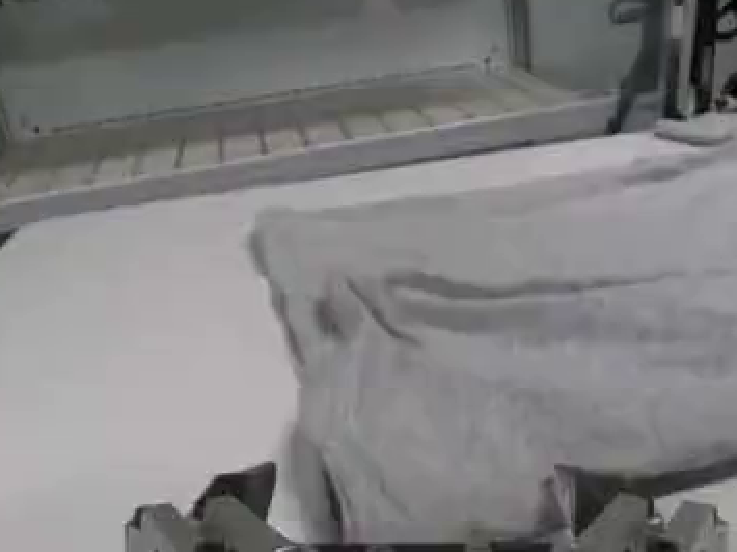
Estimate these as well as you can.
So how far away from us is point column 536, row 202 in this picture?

465 millimetres

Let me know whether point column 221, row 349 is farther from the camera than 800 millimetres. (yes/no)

no

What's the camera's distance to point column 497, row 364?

291 millimetres

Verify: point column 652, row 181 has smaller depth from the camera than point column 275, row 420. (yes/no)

no

